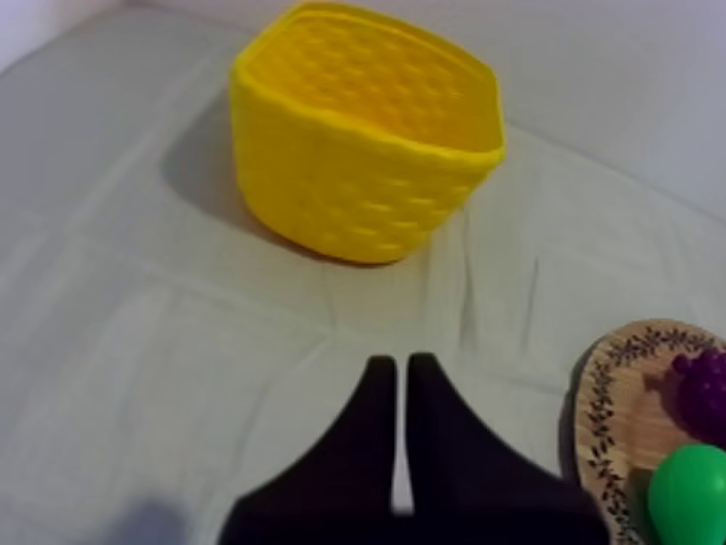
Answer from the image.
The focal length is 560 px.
- For this image, determine the depth of the surface at (403, 64). Don't use digits.
- fifty-one centimetres
- Estimate depth: the surface at (283, 176). Don't use digits.
- thirty-seven centimetres
- Which has the larger distance to the camera, the surface at (186, 422) or the surface at (181, 132)?
- the surface at (181, 132)
- How much more remote from the camera is the surface at (13, 34) than the surface at (49, 361)? Don't use digits.
- eighteen centimetres
- how far apart the surface at (290, 384) and the surface at (186, 422)
Don't use digits.
- seven centimetres
- Could you estimate how far the surface at (290, 384) is from the camera? Don't use digits.
- thirty-four centimetres
